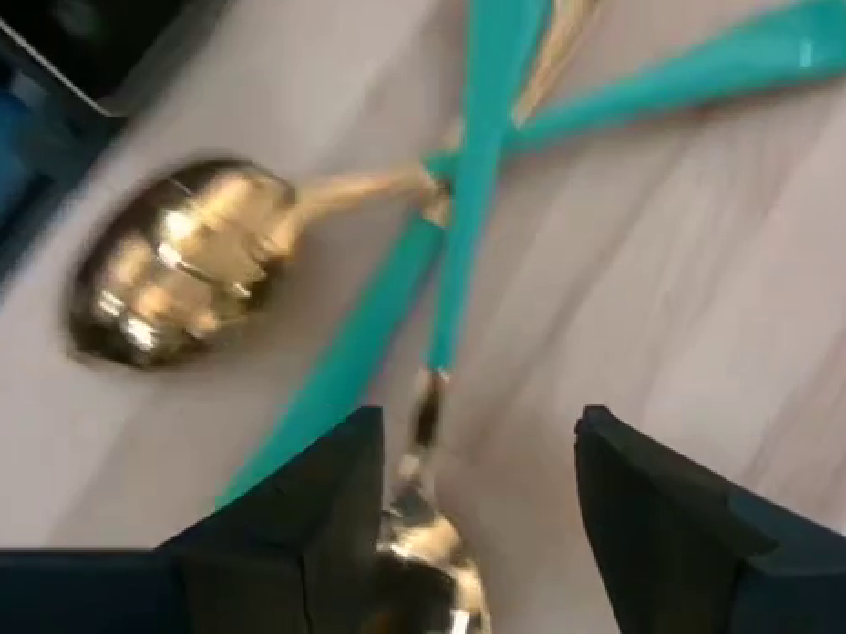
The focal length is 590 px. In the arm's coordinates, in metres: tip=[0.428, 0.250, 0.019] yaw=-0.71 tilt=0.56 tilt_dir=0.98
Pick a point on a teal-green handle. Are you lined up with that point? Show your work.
Teal-green handle: at (329, 398)
Spot straight below the gripper: (478, 432)
Offset right in the image ≈ -0.030 m
Offset up in the image ≈ 0.007 m
Image right, in the arm's axes = (cos(yaw), sin(yaw)) = (cos(-0.71), sin(-0.71)) = (0.758, -0.652)
Image up, in the arm's axes = (-sin(yaw), cos(yaw)) = (0.652, 0.758)
Move = offset right × image right + offset up × image up = -0.030 × (0.758, -0.652) + 0.007 × (0.652, 0.758) = (-0.018, 0.025) m
New position = tip + move = (0.428, 0.250) + (-0.018, 0.025) = (0.410, 0.275) m
Distance to move = √((-0.018)² + 0.025²) = 0.031 m
Lined up (within 0.02 m)? 0.031 ≥ 0.02, so no
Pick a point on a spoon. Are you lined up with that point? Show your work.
Spoon: at (177, 272)
Spot straight below the gripper: (478, 432)
Offset right in the image ≈ -0.058 m
Offset up in the image ≈ 0.031 m
Image right, in the arm's axes = (cos(yaw), sin(yaw)) = (cos(-0.71), sin(-0.71)) = (0.758, -0.652)
Image up, in the arm's axes = (-sin(yaw), cos(yaw)) = (0.652, 0.758)
Move = offset right × image right + offset up × image up = -0.058 × (0.758, -0.652) + 0.031 × (0.652, 0.758) = (-0.024, 0.061) m
New position = tip + move = (0.428, 0.250) + (-0.024, 0.061) = (0.404, 0.311) m
Distance to move = √((-0.024)² + 0.061²) = 0.066 m
Lined up (within 0.02 m)? 0.066 ≥ 0.02, so no
